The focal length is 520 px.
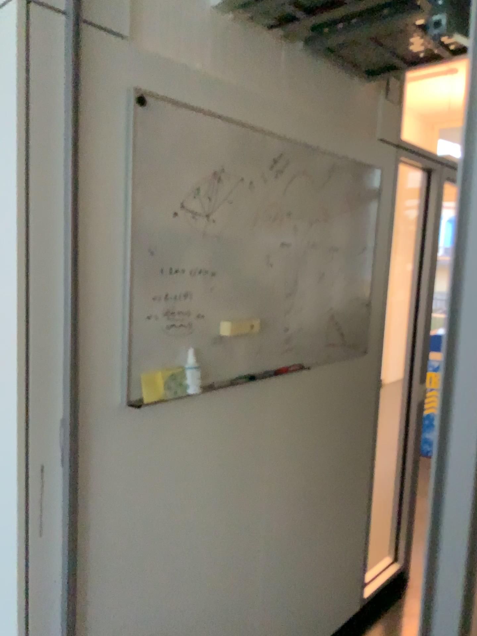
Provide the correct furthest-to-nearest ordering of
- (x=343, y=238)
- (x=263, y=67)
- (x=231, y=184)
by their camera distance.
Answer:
(x=343, y=238), (x=263, y=67), (x=231, y=184)

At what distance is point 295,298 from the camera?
175 cm

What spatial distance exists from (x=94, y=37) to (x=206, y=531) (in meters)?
1.36

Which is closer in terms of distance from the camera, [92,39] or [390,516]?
[92,39]

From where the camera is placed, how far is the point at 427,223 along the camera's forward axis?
101 inches

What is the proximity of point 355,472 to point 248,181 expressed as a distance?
1.41 m

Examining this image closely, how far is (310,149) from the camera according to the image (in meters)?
1.74

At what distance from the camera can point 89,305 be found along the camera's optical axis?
3.90 feet

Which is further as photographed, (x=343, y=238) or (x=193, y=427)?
(x=343, y=238)

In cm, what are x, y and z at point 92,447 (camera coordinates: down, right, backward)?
(33, -35, -124)

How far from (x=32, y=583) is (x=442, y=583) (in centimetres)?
101

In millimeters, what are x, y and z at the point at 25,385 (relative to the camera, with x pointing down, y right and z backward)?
(159, -455, -1113)

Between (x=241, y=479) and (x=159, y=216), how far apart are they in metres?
0.89

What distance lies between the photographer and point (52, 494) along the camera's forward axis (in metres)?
1.17

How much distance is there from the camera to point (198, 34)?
4.50 ft

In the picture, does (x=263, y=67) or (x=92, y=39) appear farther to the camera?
(x=263, y=67)

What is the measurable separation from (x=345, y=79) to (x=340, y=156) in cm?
29

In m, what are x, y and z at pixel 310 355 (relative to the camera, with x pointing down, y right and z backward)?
(0.16, 0.26, -1.86)

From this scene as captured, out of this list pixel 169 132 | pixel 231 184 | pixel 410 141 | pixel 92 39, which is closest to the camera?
pixel 92 39

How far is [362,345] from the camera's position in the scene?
215cm

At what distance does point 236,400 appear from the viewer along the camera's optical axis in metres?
1.62

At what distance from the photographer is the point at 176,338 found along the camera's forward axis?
1.38 meters

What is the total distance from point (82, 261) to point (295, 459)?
3.71ft
